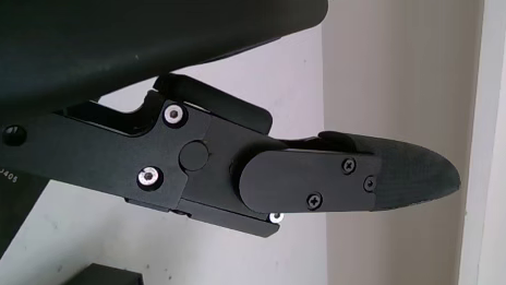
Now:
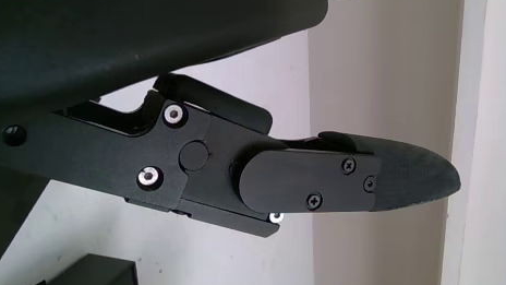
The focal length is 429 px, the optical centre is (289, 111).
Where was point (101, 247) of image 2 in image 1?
[106, 255]
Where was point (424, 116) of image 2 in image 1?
[442, 110]
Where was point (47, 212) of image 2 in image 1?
[46, 220]
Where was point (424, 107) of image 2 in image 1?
[442, 101]
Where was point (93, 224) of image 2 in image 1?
[96, 231]
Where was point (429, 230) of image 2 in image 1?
[445, 229]
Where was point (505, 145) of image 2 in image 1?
out of view
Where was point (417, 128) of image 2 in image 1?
[434, 122]
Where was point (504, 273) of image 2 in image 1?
out of view
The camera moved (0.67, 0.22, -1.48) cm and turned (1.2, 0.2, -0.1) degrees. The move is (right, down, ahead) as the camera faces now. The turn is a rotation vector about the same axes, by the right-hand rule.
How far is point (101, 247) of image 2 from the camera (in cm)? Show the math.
Match in image 1: (106, 255)
Lens distortion: small
Corrected for the turn = (106, 255) rotated by (-1.2, -0.2, 0.1) degrees = (103, 265)
Parallax in y = 265 − 247 = 18 px
Pixels from centre = 265 − 111 = 154 px
Depth = (focal length × move down − pixels from centre × move ahead) / parallax = (429 × 0.22 − 154 × (-1.48)) / 18 = (94.38 − (-227.92)) / 18 = 322.3 / 18 = 17.9 cm
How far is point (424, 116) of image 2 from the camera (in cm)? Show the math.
Match in image 1: (442, 110)
Lens distortion: small
Corrected for the turn = (442, 110) rotated by (-1.2, -0.2, 0.1) degrees = (440, 119)
Parallax in x = 440 − 424 = 16 px
Pixels from centre = 440 − 289 = 151 px
Depth = (focal length × move right − pixels from centre × move ahead) / parallax = (429 × 0.67 − 151 × (-1.48)) / 16 = (287.43 − (-223.48)) / 16 = 510.91 / 16 = 31.9 cm
